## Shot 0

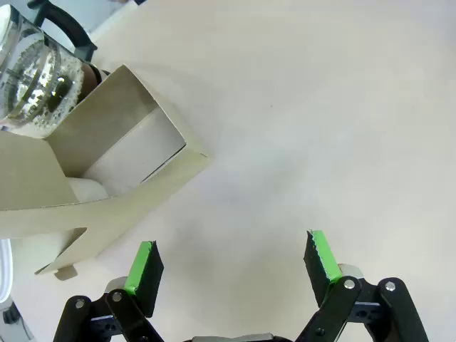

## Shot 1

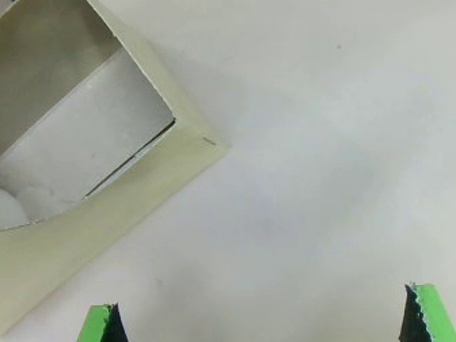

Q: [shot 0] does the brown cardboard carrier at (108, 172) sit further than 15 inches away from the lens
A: No
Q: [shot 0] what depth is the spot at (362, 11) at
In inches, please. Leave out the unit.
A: 9.3
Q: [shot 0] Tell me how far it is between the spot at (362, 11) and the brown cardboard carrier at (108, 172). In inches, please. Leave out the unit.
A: 13.8
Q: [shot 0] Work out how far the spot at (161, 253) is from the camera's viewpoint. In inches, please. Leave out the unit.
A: 9.7
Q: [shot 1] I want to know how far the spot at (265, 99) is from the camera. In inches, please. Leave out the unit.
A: 9.7
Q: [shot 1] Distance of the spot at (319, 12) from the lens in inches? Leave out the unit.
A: 9.6
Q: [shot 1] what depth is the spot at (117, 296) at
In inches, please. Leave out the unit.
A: 9.9
